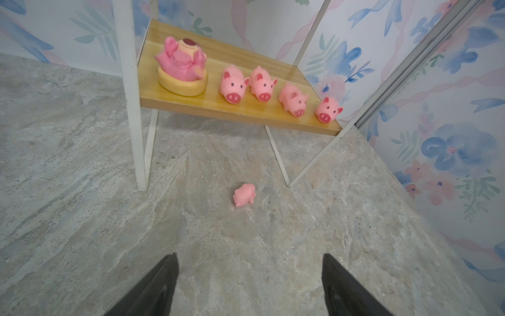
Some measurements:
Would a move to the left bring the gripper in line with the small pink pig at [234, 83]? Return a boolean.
true
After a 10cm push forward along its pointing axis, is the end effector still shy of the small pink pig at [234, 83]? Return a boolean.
true
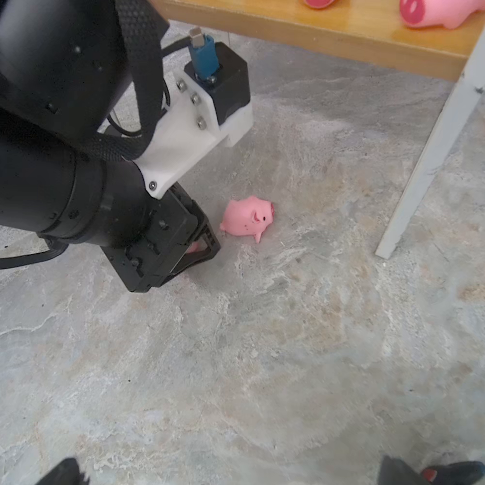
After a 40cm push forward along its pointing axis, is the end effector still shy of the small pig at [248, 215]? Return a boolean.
false
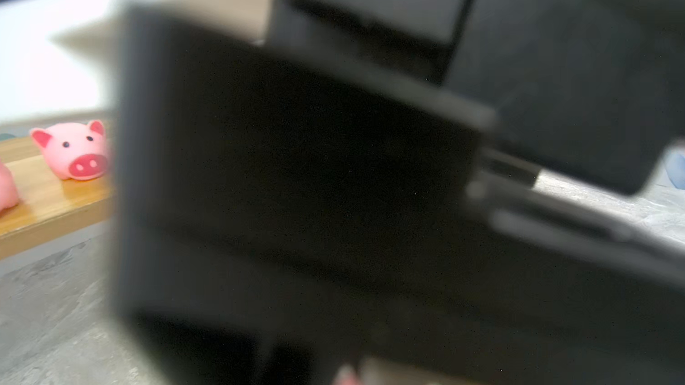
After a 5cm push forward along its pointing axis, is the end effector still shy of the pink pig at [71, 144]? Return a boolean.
true
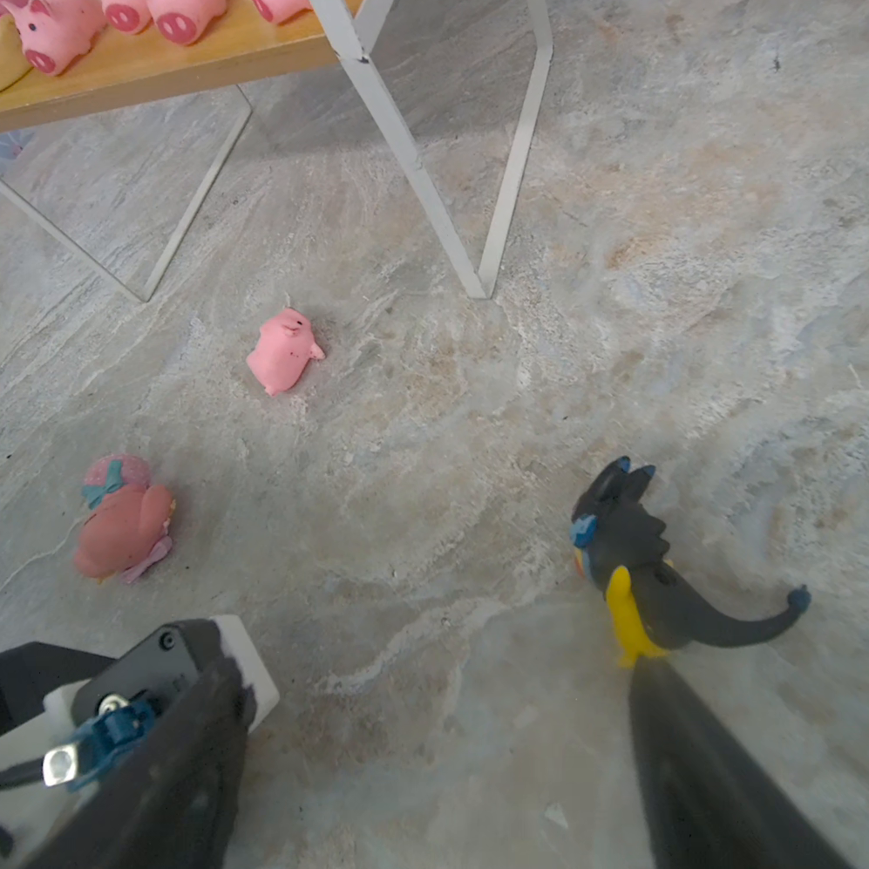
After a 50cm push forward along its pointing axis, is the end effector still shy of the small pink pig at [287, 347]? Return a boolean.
false
